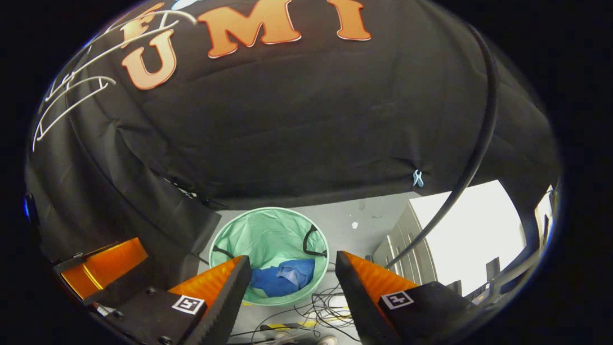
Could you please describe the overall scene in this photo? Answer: A wide fisheye view looks past two gripper fingers with orange pads toward a round, open green container with blue fabric inside. Behind it hangs a large black cloth with orange letters on it, and a white-topped cabinet stands to the right. Several cables lie on the grey floor near the container.
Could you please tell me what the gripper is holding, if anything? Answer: Nothing; the gripper is open and empty.
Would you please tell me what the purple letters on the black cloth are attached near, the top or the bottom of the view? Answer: The letters are orange, not purple, and are near the top.
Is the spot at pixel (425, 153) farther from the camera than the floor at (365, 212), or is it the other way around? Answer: That's the floor at (365, 212).
